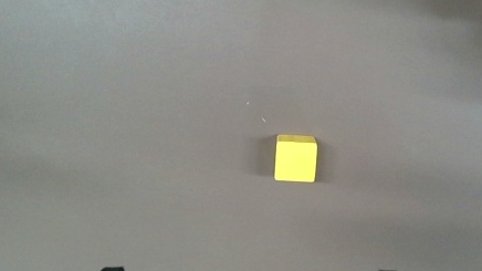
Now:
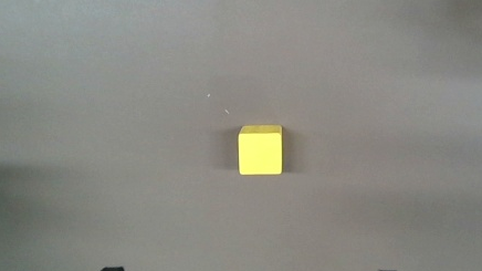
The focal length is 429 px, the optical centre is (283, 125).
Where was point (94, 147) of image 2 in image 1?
[132, 145]
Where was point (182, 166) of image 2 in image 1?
[216, 169]
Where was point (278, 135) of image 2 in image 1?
[314, 145]
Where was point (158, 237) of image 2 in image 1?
[185, 237]
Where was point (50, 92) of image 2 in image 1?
[95, 89]
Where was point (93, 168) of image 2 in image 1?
[129, 166]
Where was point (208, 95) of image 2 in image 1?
[247, 103]
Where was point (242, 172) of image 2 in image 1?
[277, 177]
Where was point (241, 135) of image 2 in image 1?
[279, 142]
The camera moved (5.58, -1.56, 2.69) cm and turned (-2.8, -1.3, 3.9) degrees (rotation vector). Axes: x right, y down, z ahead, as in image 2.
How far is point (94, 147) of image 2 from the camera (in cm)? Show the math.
Same point in image 1: (132, 145)
Lens distortion: small
Without the rotation = (132, 145) rotated by (2.8, 1.3, -3.9) degrees = (144, 134)
Disparity in x = 144 − 94 = 50 px
Pixels from centre = 144 − 283 = -139 px
Depth = (focal length × move right − pixels from centre × move ahead) ÷ disparity = (429 × 5.58 − (-139) × 2.69) ÷ 50 = (2393.82 − (-373.91)) ÷ 50 = 2767.73 ÷ 50 = 55.4 cm
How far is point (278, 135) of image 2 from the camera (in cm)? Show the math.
Same point in image 1: (314, 145)
Lens distortion: small
Without the rotation = (314, 145) rotated by (2.8, 1.3, -3.9) degrees = (324, 122)
Disparity in x = 324 − 278 = 46 px
Pixels from centre = 324 − 283 = 41 px
Depth = (focal length × move right − pixels from centre × move ahead) ÷ disparity = (429 × 5.58 − 41 × 2.69) ÷ 46 = (2393.82 − 110.29) ÷ 46 = 2283.53 ÷ 46 = 49.6 cm
